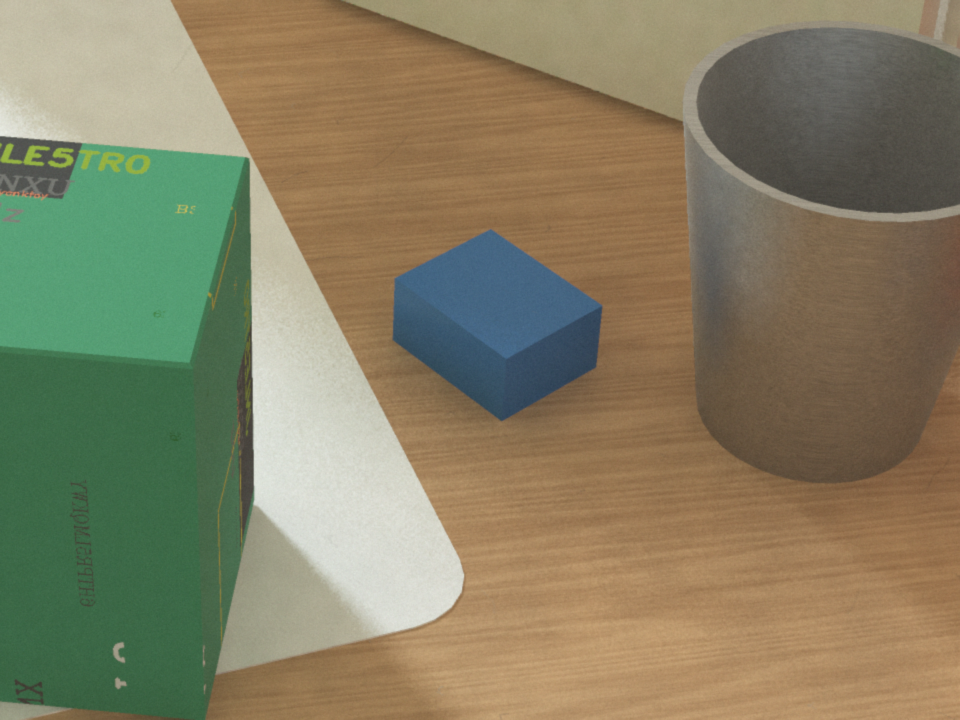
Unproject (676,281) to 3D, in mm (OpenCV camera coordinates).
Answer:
(51, -20, 633)

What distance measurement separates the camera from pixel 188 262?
0.470 m

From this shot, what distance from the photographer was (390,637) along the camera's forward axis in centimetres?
53.0

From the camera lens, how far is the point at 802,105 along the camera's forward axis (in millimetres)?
580

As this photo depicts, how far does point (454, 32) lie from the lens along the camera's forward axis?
2.330ft

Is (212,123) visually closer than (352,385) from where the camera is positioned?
No

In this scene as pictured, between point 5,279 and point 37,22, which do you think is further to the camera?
point 37,22

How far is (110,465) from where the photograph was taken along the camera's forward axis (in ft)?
1.523

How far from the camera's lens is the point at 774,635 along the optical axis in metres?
0.536

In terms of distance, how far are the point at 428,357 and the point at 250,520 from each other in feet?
0.229

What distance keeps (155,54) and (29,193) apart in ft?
0.736

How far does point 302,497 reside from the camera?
0.562 m

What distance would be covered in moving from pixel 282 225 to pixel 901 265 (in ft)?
0.611

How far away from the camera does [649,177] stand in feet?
2.192

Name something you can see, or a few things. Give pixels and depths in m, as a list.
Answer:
- cup [815,283]: 0.529 m

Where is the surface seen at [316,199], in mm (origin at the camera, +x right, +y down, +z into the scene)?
(-44, -43, 653)

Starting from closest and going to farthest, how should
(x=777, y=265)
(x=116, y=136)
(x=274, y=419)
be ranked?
(x=777, y=265), (x=274, y=419), (x=116, y=136)

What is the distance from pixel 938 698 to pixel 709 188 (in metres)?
0.120
